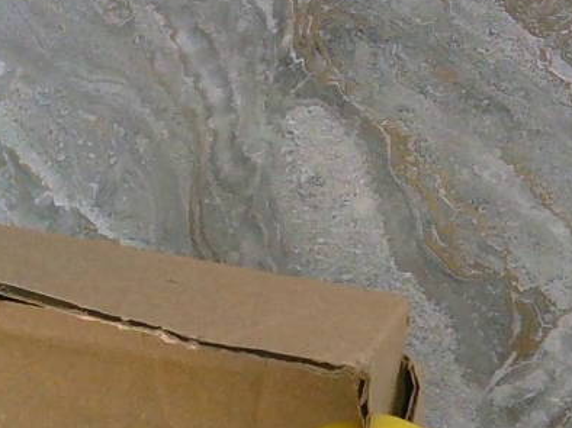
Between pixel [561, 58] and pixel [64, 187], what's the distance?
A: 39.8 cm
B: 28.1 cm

B

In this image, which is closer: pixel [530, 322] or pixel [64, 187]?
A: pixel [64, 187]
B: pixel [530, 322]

B

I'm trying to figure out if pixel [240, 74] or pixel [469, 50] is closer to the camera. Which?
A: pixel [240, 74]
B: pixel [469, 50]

B

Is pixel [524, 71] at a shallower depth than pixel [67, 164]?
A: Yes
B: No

A

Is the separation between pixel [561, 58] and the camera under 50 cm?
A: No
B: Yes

B

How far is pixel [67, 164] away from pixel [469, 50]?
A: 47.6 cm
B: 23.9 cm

B

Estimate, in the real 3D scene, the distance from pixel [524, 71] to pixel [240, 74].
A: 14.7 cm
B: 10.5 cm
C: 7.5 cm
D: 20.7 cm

A

